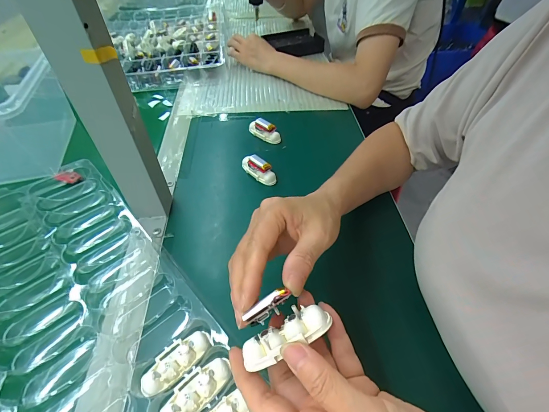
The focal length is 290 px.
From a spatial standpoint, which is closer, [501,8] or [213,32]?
[213,32]

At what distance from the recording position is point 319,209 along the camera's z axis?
0.243 metres

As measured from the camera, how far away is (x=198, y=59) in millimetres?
624

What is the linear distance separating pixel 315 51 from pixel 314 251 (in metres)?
0.649

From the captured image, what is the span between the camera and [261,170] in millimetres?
399

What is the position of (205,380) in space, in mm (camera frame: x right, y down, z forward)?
(-57, 143, 234)

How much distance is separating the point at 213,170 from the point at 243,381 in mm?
308

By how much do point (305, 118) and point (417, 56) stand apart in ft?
1.200

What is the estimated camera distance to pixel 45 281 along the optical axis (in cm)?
30.4

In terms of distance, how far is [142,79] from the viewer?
0.593m

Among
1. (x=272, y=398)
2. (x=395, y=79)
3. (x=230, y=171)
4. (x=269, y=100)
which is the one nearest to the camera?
(x=272, y=398)

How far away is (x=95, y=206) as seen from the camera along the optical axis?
375 millimetres

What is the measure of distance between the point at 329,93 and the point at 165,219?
15.11 inches

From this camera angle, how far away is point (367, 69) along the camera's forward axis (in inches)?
20.35

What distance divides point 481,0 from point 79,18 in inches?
108.17

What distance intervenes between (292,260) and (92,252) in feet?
0.845

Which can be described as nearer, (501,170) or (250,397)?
(250,397)

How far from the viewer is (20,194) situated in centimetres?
36.1

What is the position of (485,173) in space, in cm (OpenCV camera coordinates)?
(16.2, -2.5, 22.1)

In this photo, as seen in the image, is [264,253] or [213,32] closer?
[264,253]

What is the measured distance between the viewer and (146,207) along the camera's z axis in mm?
358

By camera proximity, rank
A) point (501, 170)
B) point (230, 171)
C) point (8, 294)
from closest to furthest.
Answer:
1. point (501, 170)
2. point (8, 294)
3. point (230, 171)

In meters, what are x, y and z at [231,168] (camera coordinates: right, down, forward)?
(-0.067, -0.058, 0.439)
